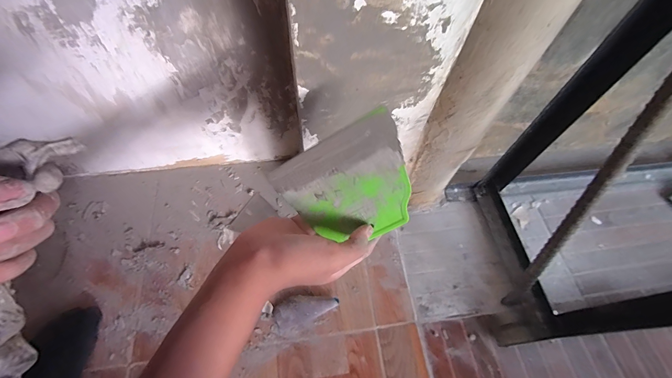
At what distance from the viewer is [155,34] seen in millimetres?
370

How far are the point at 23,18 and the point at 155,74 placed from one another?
133 mm

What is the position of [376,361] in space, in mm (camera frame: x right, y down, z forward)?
(66, 283, 484)

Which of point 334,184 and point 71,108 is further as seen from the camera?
point 71,108

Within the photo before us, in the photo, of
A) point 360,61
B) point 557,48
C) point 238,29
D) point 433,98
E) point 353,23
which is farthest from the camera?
point 557,48

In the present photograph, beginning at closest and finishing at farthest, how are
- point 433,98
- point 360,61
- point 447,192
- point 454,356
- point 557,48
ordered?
point 360,61 → point 433,98 → point 557,48 → point 454,356 → point 447,192

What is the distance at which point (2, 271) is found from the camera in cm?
17.9

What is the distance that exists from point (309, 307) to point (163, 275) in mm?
265

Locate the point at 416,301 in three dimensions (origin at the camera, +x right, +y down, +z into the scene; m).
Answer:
(0.145, 0.204, 0.533)

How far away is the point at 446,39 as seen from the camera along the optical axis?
0.274m

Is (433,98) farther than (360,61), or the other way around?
(433,98)

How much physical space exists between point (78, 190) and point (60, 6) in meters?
0.395

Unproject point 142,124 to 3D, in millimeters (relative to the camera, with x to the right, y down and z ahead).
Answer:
(-324, -108, 492)

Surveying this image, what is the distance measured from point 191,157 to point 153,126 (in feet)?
0.333

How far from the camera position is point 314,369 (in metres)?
0.475

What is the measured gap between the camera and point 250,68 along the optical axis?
1.418ft

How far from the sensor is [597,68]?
14.72 inches

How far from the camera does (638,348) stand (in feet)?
1.654

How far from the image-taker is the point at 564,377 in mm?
482

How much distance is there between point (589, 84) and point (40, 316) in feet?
2.914

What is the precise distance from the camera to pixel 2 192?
0.157 meters

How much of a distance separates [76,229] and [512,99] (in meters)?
0.832

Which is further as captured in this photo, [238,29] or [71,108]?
[71,108]
